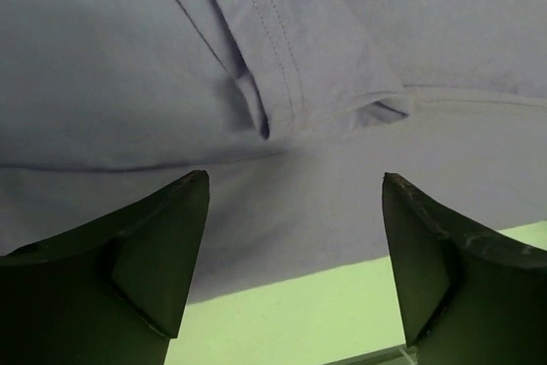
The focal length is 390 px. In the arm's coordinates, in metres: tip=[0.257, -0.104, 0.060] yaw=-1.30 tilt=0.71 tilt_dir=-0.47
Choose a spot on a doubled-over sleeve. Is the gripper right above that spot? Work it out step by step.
Doubled-over sleeve: pixel (296, 86)
Where the gripper would land: (250, 142)
Offset right in the image ≈ 0.016 m
Offset up in the image ≈ 0.029 m
Image right, in the arm's axes = (cos(yaw), sin(yaw)) = (cos(-1.30), sin(-1.30)) = (0.267, -0.964)
Image up, in the arm's axes = (-sin(yaw), cos(yaw)) = (0.964, 0.267)
Move = offset right · image right + offset up · image up = 0.016 · (0.267, -0.964) + 0.029 · (0.964, 0.267) = (0.032, -0.008) m
Target = tip + move = (0.257, -0.104) + (0.032, -0.008) = (0.289, -0.112) m
Length of the move = √(0.032² + (-0.008)²) = 0.033 m
Lined up (within 0.02 m)? 0.033 ≥ 0.02, so no
